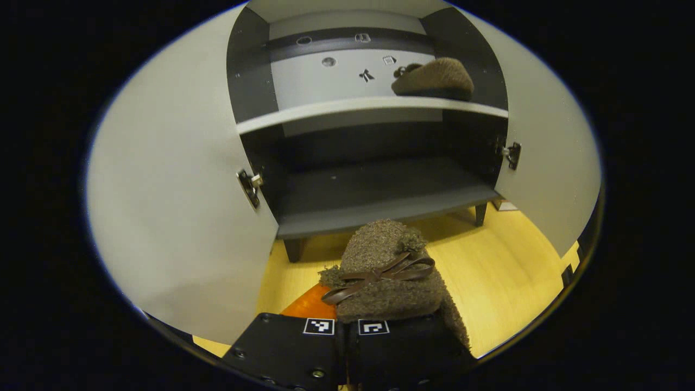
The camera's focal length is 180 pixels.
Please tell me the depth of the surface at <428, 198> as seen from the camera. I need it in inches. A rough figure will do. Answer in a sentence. The surface at <428, 198> sits 12 inches from the camera.
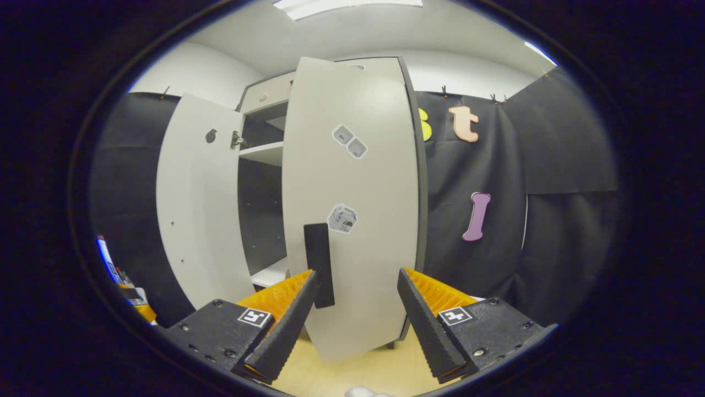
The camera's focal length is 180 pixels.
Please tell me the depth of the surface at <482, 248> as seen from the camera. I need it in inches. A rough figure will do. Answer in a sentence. The surface at <482, 248> sits 31 inches from the camera.
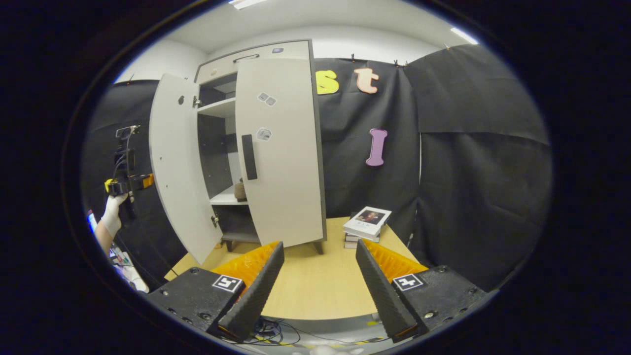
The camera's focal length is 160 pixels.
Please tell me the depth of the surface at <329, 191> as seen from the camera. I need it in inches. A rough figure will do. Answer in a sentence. The surface at <329, 191> sits 45 inches from the camera.
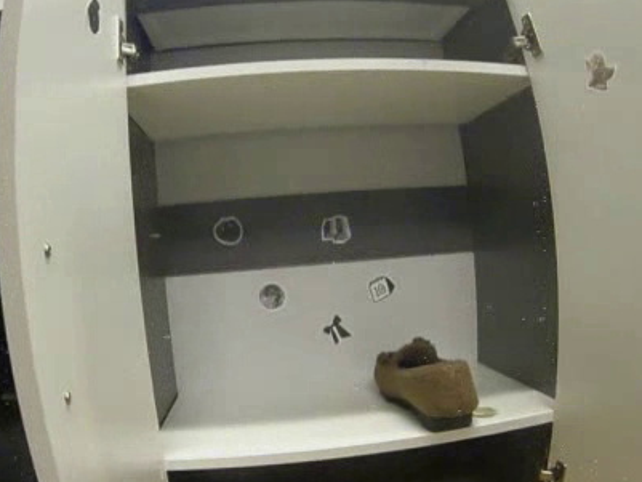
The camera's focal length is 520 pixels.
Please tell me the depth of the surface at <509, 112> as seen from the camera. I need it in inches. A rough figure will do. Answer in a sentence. The surface at <509, 112> sits 26 inches from the camera.
